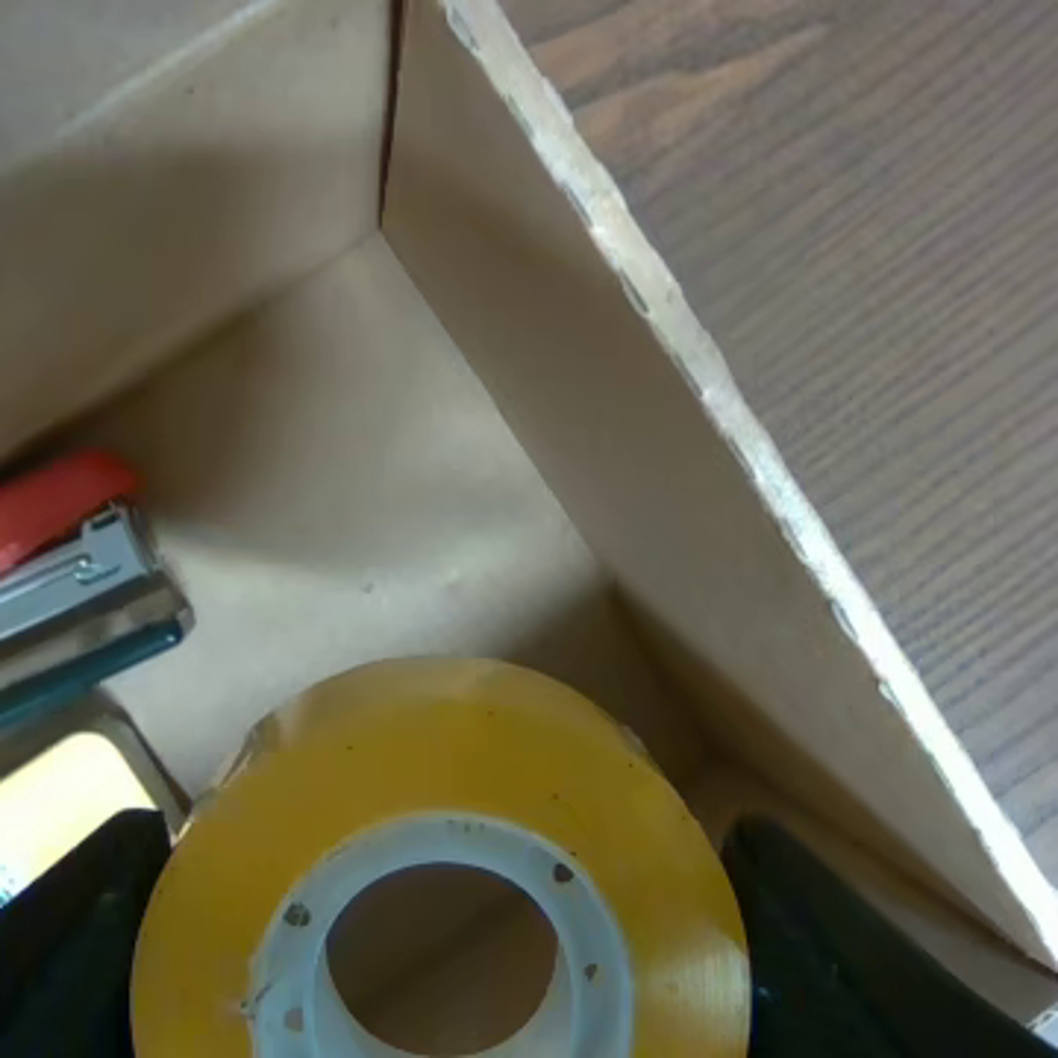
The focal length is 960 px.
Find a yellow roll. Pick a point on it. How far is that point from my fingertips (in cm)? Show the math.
Where the fingertips would meet: at (426, 867), depth ≈ 9.5 cm
Yellow roll: at (439, 762), depth ≈ 7.8 cm
Forward = object depth − fingertip depth = 7.8 − 9.5 = -1.7 cm
Right of the fingertips ≈ 0.1 cm
Down from the fingertips ≈ -1.5 cm
Distance = √(forward² + right² + down²) = √((-1.7)² + 0.1² + (-1.5)²) = 2.3 cm
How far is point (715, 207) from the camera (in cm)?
19.7
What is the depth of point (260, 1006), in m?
0.075
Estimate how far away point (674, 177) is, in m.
0.196
